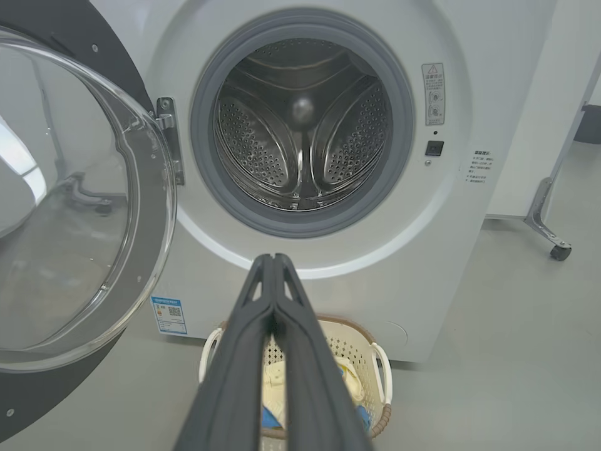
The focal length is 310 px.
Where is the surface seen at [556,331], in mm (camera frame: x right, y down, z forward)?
(614, 255, 784)

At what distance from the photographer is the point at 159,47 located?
37.8 centimetres

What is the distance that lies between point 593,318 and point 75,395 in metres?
1.21

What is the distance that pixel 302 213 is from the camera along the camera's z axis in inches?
20.83

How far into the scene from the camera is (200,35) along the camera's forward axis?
38.0cm

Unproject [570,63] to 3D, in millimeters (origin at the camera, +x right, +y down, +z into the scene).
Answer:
(801, -482, 941)

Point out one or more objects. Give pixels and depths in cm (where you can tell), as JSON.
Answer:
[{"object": "white washing machine", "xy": [434, 262], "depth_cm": 52.2}, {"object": "cream basket", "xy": [378, 369]}]

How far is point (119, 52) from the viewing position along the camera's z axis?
1.024 feet

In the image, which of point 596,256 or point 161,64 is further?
point 596,256

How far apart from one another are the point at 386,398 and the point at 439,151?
35.6 cm

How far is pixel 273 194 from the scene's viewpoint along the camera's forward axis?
1.748 feet

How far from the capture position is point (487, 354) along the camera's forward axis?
2.336 feet

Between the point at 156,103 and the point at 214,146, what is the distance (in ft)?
0.33

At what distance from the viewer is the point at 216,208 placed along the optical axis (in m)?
0.51

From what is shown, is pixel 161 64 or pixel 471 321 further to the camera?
pixel 471 321

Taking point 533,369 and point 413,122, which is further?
point 533,369

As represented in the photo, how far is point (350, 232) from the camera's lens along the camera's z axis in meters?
0.52

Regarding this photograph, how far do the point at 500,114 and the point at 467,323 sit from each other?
56.3cm
